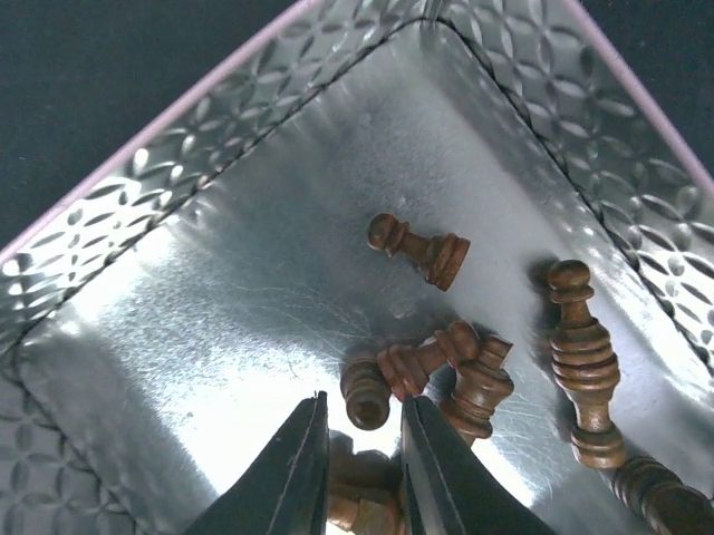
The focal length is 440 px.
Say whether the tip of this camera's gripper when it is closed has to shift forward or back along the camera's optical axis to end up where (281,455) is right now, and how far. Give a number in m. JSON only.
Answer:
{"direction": "back", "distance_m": 0.030}

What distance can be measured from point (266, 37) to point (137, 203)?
53 millimetres

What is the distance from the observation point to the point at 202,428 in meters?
0.137

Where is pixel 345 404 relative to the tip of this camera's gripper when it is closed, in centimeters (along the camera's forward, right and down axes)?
(3.9, -0.5, 0.9)

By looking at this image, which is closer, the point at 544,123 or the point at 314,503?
the point at 314,503

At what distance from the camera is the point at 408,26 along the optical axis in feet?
0.412

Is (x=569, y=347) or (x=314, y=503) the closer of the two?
(x=314, y=503)

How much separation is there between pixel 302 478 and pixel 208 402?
85 mm

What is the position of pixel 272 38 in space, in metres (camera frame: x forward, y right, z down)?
(0.083, -0.015, -0.044)

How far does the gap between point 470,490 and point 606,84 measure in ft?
0.266

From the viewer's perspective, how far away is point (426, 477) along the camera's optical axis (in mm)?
64

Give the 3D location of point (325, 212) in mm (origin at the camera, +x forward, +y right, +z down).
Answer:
(132, -8, -17)

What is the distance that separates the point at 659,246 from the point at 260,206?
0.110 meters

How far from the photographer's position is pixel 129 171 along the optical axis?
0.091 m

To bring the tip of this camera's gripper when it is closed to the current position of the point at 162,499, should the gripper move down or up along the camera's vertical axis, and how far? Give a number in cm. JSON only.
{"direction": "down", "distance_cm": 4.1}

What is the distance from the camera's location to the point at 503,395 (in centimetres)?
11.9

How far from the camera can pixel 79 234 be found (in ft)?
0.332

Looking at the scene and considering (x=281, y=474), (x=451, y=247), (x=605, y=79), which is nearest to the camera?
(x=281, y=474)

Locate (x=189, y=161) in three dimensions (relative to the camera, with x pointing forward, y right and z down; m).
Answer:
(0.107, -0.040, -0.027)

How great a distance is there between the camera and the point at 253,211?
132 millimetres

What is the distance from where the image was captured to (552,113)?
112 mm

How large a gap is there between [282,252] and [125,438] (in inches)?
3.08

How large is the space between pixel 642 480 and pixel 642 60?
4.86 inches

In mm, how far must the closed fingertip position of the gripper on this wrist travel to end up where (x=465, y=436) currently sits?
40

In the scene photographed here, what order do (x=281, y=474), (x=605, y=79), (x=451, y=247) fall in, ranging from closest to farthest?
(x=281, y=474) → (x=605, y=79) → (x=451, y=247)

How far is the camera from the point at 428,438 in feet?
0.231
